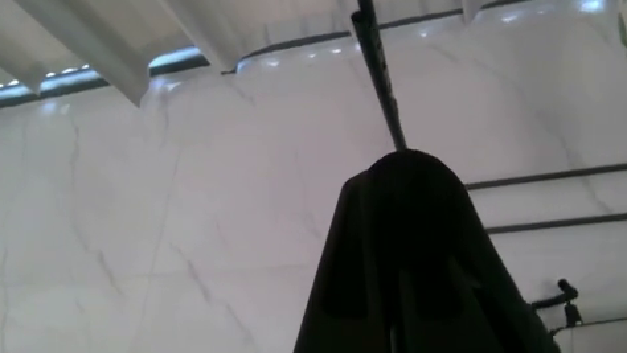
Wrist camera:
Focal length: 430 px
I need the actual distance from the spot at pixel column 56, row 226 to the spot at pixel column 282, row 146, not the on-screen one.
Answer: about 0.91 m
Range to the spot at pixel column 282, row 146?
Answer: about 1.50 m
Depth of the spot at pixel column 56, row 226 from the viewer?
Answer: about 1.64 m
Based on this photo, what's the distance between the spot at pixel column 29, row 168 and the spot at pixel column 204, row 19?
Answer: about 0.99 m
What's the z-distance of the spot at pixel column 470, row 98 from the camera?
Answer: about 1.36 m
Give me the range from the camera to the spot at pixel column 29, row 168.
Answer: about 1.84 m
